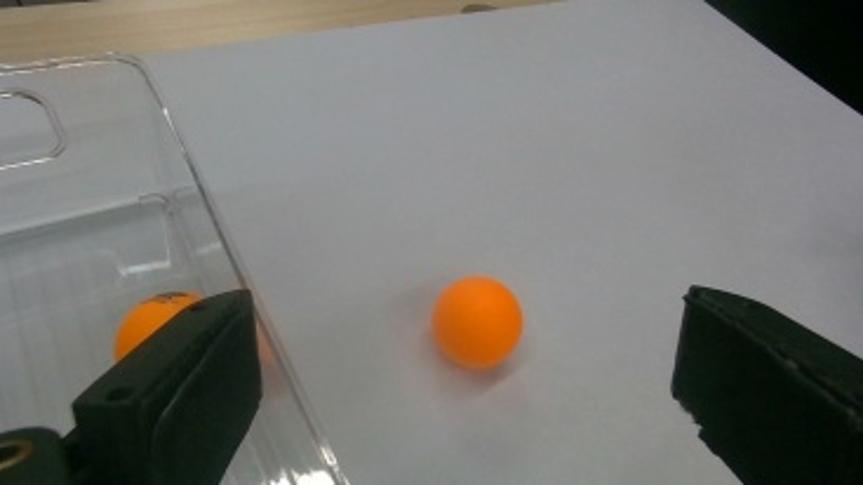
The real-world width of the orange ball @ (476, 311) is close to four centimetres.
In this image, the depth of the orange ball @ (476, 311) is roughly twenty-one centimetres.
